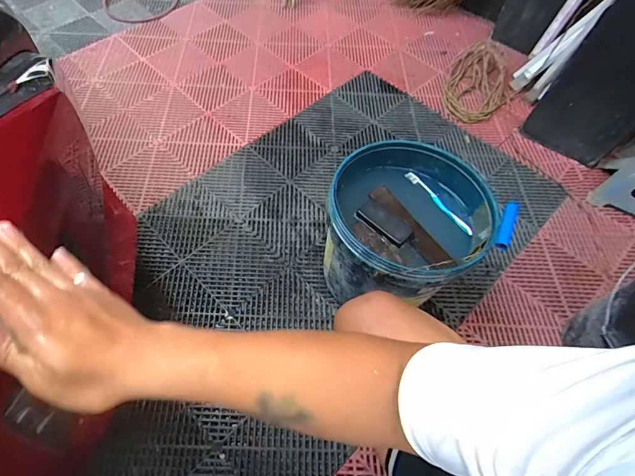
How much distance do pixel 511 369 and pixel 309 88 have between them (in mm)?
1324

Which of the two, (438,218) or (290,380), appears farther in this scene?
(438,218)

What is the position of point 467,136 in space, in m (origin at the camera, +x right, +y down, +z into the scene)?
(0.510, -0.349, 1.371)

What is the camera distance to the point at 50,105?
44.1cm

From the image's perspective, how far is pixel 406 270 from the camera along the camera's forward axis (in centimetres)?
67.6

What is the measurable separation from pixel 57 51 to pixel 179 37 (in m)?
0.494

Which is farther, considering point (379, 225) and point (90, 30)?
point (90, 30)

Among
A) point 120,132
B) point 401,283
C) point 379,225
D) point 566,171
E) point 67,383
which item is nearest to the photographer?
point 67,383

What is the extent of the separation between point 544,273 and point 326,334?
966mm

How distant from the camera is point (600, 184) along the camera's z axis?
1.299 m

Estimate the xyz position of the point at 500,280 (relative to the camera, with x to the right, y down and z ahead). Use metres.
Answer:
(0.485, 0.115, 1.073)

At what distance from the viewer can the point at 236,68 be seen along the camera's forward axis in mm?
1436

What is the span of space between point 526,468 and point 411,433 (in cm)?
9.1

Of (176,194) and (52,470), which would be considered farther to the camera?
(176,194)

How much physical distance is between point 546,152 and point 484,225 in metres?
0.744

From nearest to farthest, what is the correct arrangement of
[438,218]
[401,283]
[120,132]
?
[401,283], [438,218], [120,132]

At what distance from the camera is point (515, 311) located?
3.381 ft

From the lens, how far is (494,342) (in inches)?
38.32

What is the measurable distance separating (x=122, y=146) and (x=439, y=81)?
1202mm

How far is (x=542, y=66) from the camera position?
5.197 feet

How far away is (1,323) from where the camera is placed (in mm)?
256

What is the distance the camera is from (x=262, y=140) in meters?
1.240

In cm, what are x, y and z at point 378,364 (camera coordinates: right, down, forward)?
(5.2, 11.0, 33.8)
